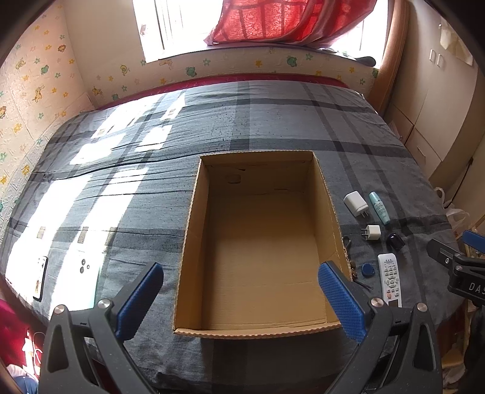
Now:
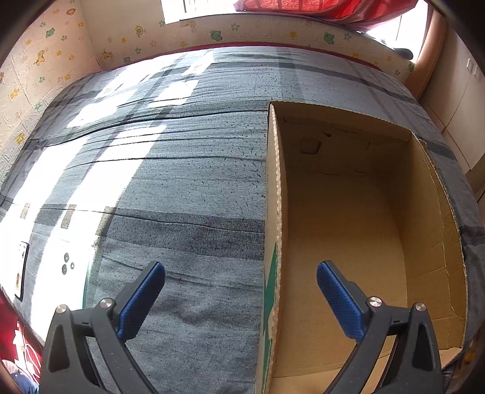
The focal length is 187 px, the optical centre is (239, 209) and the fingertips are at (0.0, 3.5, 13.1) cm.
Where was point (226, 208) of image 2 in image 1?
[184, 224]
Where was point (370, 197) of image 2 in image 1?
[289, 207]
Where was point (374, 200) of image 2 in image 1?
[292, 209]
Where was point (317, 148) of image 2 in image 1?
[239, 179]
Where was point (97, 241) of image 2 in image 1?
[106, 249]
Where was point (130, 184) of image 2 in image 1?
[126, 212]
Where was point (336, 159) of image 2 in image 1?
[256, 183]
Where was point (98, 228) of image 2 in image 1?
[106, 241]
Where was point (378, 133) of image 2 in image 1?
[280, 161]
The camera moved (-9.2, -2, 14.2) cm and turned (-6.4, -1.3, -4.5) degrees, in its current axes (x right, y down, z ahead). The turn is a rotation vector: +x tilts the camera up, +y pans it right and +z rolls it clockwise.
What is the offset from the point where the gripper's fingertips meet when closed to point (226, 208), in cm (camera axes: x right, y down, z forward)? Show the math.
Match in image 1: (184, 224)
Lens distortion: too large to triangulate
Depth by eye ≈ 25.0 cm
Right of the camera = (x − centre x) × depth ÷ focal length = (226 − 239) × 25.0 ÷ 187 = -1.7 cm
Down from the camera = (y − centre y) × depth ÷ focal length = (208 − 209) × 25.0 ÷ 187 = -0.1 cm
From the fingertips = (right, down, depth) − fingertips = (-1.7, -0.1, 25.0) − (0.0, 3.5, 13.1) = (-1.7, -3.6, 11.9) cm
Between the fingers? no
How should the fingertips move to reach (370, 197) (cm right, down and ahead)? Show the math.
Match in image 1: (289, 207)
Lens distortion: too large to triangulate
Depth by eye ≈ 23.8 cm
Right of the camera ≈ 20.4 cm
Down from the camera ≈ -1.9 cm
From the fingertips = (right, down, depth) − fingertips = (20.4, -1.9, 23.8) − (0.0, 3.5, 13.1) = (20.4, -5.4, 10.7) cm
Between the fingers? no
